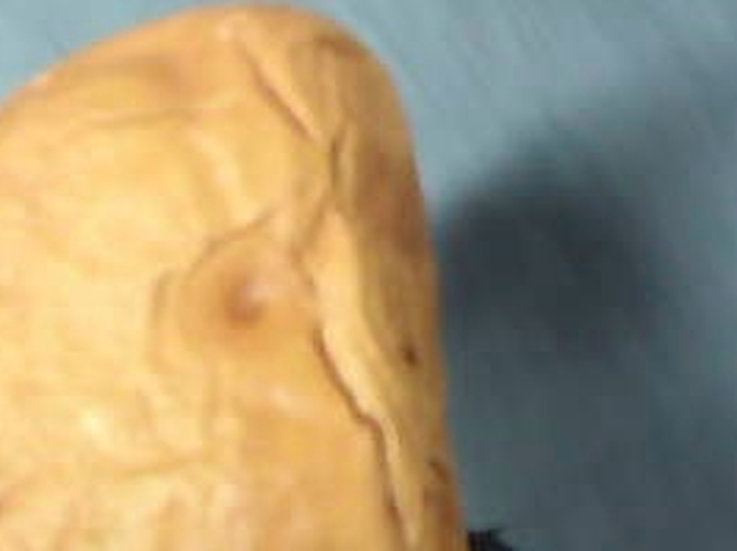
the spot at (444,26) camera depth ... 205 mm
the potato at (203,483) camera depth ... 91 mm
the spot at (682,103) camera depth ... 200 mm
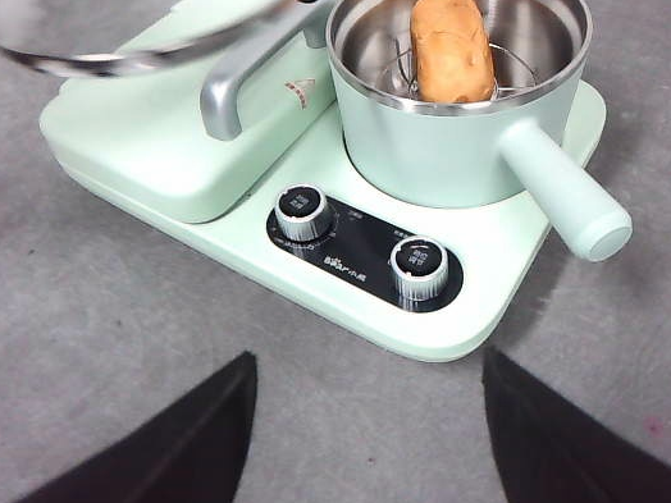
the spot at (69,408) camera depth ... 382 mm
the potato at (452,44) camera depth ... 341 mm
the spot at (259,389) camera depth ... 371 mm
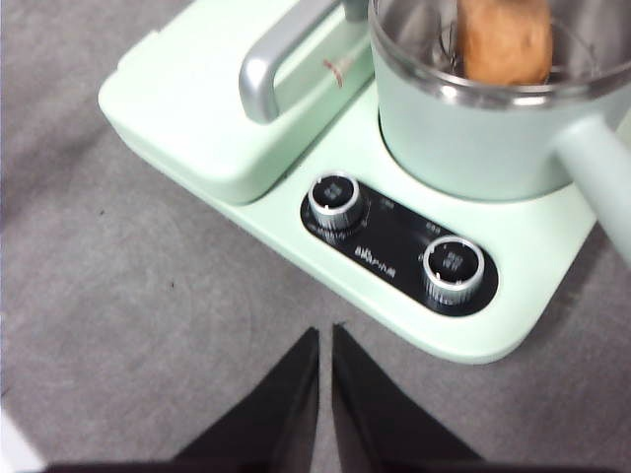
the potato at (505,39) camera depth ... 241 mm
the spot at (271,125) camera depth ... 298 mm
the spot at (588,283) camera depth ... 300 mm
